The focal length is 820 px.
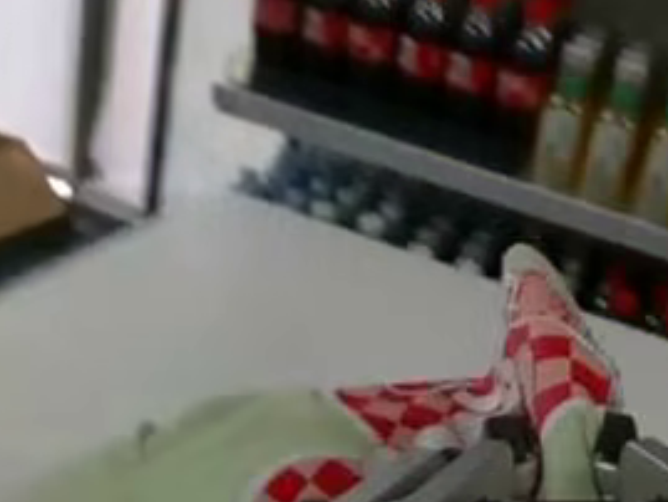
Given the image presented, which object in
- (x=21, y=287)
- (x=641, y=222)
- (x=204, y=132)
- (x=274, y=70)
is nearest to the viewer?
(x=21, y=287)

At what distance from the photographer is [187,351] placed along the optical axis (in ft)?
1.619

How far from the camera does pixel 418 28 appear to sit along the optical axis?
3.515ft

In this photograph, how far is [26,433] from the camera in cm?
41.8

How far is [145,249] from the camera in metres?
0.590

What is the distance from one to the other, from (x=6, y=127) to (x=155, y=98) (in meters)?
1.269

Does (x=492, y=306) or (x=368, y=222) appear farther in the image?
(x=368, y=222)

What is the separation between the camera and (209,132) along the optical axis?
1872 millimetres

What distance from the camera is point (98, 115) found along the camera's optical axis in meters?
2.105

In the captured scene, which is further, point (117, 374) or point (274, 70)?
point (274, 70)

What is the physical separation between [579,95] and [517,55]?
96 millimetres

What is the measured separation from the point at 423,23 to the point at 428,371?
67.4 centimetres

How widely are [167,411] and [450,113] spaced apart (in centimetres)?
75.0

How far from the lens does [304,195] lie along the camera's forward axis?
133.5cm

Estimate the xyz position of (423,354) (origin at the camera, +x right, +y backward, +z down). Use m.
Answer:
(0.058, -0.526, 0.066)

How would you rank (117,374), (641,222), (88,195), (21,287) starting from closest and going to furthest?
(117,374)
(21,287)
(641,222)
(88,195)

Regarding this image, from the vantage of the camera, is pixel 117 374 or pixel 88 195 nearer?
pixel 117 374

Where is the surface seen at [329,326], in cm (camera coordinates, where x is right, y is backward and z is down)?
(-0.1, -54.0, 4.8)

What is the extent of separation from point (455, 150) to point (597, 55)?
8.91 inches

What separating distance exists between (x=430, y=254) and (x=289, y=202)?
9.75 inches

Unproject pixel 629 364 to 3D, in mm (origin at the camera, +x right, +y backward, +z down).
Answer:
(207, -553, 80)

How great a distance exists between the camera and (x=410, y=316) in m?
0.565

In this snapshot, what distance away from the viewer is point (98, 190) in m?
2.208
